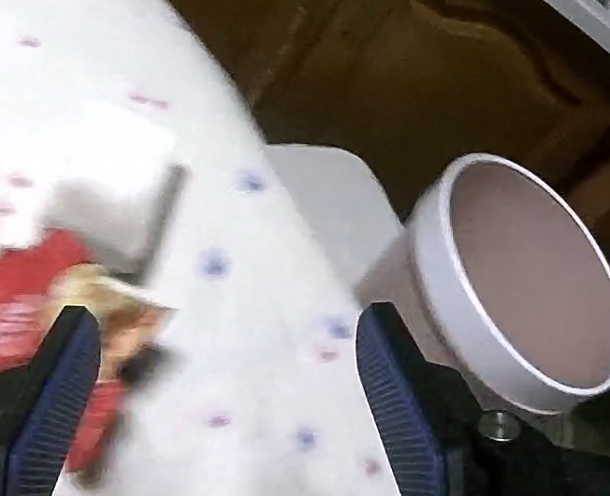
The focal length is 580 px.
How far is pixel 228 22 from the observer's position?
0.779m

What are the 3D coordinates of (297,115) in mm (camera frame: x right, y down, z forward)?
(-11, -205, 882)

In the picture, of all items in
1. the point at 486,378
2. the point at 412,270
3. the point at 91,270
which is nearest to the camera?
the point at 91,270

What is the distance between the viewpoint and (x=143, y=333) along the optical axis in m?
0.209

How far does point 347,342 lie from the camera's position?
0.308m

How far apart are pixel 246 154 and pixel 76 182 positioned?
0.393ft

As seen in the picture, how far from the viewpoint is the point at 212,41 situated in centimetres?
80.7

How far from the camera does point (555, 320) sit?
1.563 feet

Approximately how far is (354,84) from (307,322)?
59.1 centimetres

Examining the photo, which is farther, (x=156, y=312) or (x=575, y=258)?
(x=575, y=258)

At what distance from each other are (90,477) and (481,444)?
0.179m

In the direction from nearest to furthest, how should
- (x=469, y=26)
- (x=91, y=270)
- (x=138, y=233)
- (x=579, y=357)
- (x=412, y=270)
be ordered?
(x=91, y=270), (x=138, y=233), (x=412, y=270), (x=579, y=357), (x=469, y=26)

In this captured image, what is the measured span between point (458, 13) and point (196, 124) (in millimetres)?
518

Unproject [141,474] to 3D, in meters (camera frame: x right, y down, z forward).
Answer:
(-0.064, 0.095, 0.218)

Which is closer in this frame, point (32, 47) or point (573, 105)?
point (32, 47)

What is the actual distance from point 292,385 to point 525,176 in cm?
28.9

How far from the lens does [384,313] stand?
0.372 ft

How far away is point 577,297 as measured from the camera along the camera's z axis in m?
0.462

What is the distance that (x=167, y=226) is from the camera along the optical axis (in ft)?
0.952

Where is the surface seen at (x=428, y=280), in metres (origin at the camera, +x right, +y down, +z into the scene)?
(0.076, 0.021, 0.351)

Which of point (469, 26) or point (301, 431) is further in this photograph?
point (469, 26)

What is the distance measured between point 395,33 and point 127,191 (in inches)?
23.51

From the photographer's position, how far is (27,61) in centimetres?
29.7
